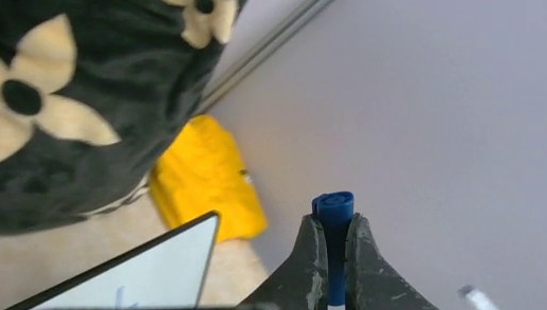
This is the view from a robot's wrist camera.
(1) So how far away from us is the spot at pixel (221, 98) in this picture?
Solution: 42.0 inches
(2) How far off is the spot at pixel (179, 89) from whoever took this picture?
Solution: 19.8 inches
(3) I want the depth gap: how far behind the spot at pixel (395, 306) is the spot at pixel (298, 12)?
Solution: 35.0 inches
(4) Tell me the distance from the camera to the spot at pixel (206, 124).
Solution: 38.7 inches
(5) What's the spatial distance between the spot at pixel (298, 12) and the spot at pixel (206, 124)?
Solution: 11.9 inches
